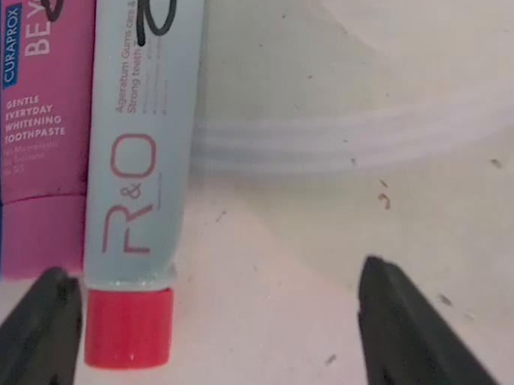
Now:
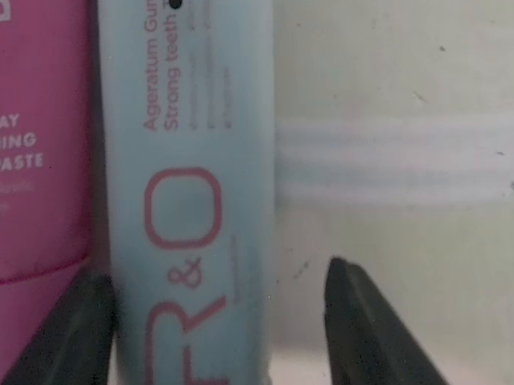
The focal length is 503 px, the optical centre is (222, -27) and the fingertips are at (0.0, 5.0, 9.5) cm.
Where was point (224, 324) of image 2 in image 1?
[150, 219]
